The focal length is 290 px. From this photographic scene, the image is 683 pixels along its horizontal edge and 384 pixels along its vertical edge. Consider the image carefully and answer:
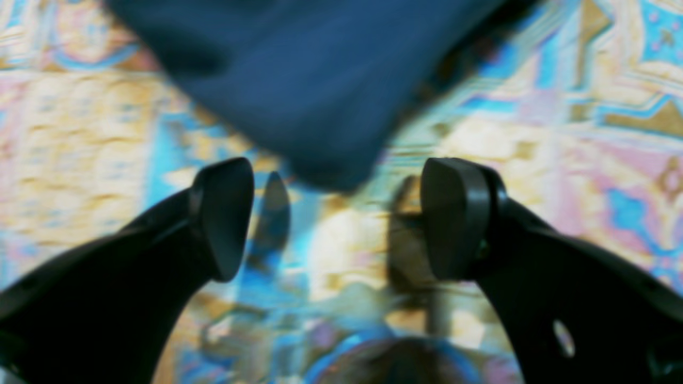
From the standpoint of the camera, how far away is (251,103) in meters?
0.132

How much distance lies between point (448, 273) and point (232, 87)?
4.81 inches

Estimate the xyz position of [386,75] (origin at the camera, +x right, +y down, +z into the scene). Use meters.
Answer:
(0.016, -0.051, 0.122)

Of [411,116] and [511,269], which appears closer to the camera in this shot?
[511,269]

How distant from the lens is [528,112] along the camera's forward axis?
4.59 inches

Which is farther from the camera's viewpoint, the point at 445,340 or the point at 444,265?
the point at 445,340

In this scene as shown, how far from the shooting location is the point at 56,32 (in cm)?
15.2

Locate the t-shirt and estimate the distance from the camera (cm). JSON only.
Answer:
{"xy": [320, 80], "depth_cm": 12.8}

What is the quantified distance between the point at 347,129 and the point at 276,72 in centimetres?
4.5

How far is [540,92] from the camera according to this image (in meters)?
0.116

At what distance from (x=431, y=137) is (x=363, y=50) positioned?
47 millimetres

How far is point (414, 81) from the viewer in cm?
12.1

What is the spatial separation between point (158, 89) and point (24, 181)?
0.301 feet

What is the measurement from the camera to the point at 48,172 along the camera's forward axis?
0.148 m

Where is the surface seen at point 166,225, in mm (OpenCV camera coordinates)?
(-44, 7, 71)

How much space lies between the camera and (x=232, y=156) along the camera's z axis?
135 millimetres

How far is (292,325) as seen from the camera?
0.124 metres
